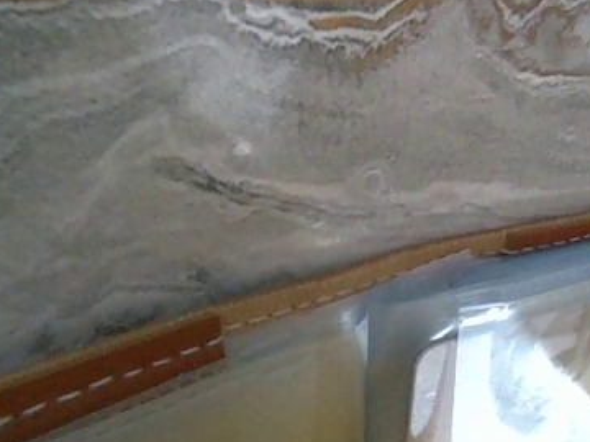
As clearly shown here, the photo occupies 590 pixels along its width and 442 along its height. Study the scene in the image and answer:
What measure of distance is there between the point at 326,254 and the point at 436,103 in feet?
0.074

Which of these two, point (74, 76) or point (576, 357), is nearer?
point (74, 76)

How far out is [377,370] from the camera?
80 mm

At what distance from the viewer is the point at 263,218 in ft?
0.243

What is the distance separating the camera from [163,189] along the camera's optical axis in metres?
0.068

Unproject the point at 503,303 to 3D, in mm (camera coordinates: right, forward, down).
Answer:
(27, 81, 11)

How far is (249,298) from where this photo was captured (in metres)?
0.075

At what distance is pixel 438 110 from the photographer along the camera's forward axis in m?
0.078

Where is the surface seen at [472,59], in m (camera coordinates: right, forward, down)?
(0.022, 0.077, -0.020)

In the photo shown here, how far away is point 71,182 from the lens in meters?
0.065

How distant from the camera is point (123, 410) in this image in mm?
68

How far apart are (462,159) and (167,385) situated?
0.149 ft

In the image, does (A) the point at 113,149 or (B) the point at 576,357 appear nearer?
(A) the point at 113,149

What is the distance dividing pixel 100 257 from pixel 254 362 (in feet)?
0.065

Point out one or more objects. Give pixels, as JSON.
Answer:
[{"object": "clear sleeve", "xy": [558, 351]}]

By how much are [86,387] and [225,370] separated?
14mm

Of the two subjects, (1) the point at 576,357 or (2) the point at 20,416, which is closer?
(2) the point at 20,416

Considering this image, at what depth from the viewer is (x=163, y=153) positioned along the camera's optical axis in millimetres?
67
